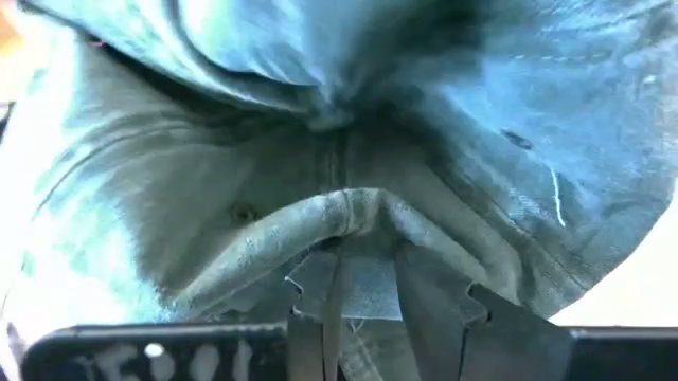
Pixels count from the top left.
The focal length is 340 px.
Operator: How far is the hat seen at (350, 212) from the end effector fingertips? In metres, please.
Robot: Approximately 0.018 m.
